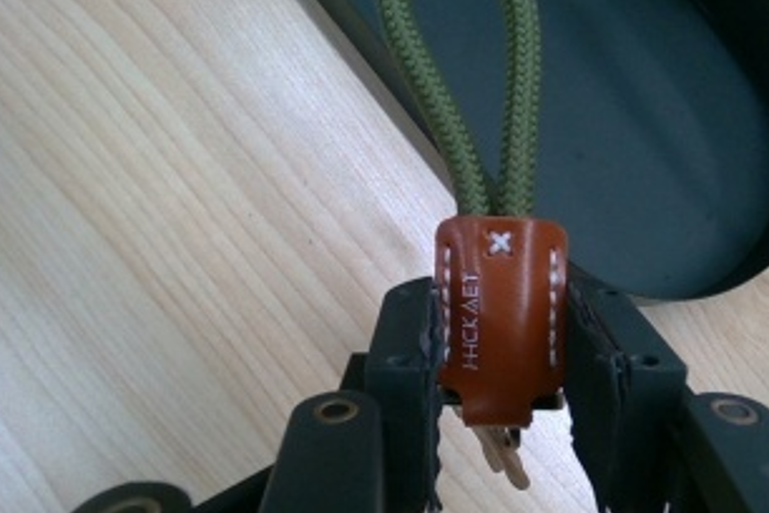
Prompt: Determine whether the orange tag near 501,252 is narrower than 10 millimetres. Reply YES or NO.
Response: NO

